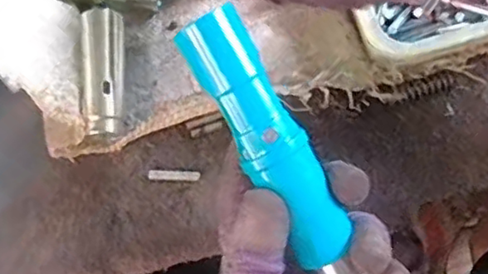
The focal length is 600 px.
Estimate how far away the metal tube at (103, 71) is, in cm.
33.6
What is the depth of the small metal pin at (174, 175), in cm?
34.0
